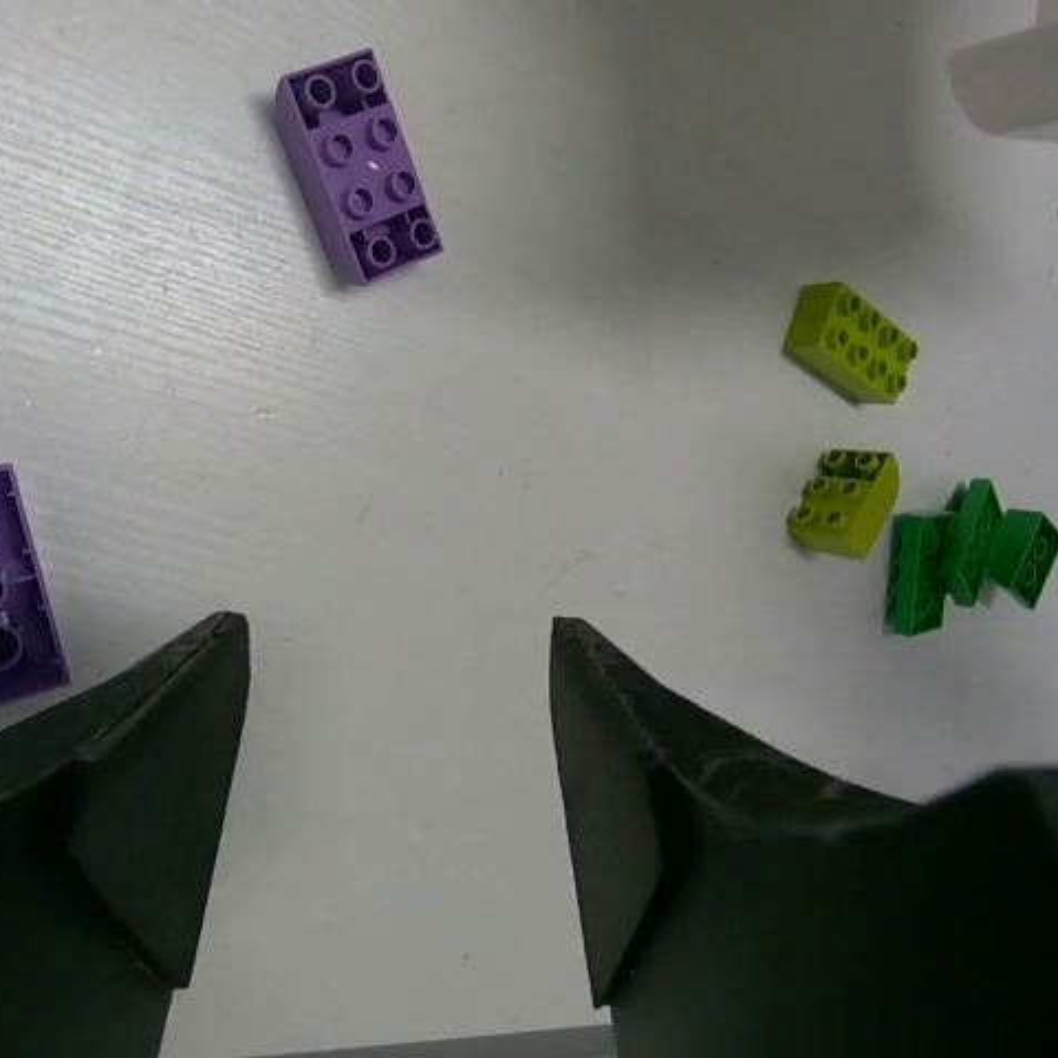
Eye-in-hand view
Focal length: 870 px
**If the small yellow-green lego at (x=843, y=512) had to be moved to sit on the centre marker, should it go right or left?**
left

**Tracing a straight line with your finger from the purple lego at (x=338, y=122) toward the small yellow-green lego at (x=843, y=512), do you move left or right?**
right

**From the camera's view, which way should the larger yellow-green brick at (x=847, y=342) be slid if it is meant to get closer to the purple lego at (x=338, y=122) sideways: right or left?**
left

**If the items were listed from top to bottom as they appear in the image, would the larger yellow-green brick at (x=847, y=342) come before the small yellow-green lego at (x=843, y=512)?**
yes

